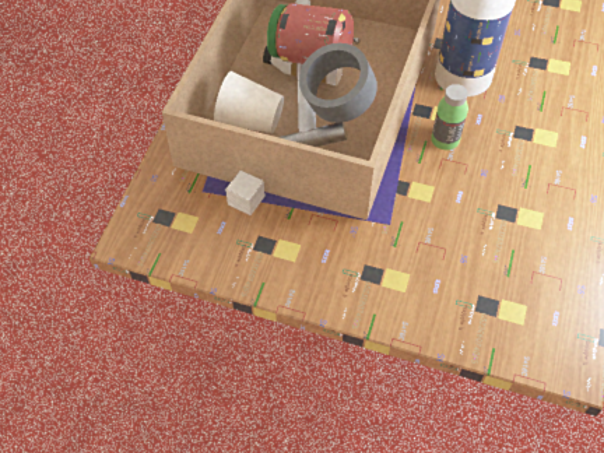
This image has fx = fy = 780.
### Quick one: depth of the bottle at (x=483, y=0)? (in mm)
1085

### Estimate depth: the surface at (x=394, y=72). (in mm)
1265

### So how far away from us is the cup at (x=248, y=105) in this picture? (in mm)
1111

### What depth does the camera see the surface at (x=319, y=181) at? (in mm)
1072

### I need to know if the block at (x=245, y=192) is closer than 700 mm to the camera. Return a boolean.
false

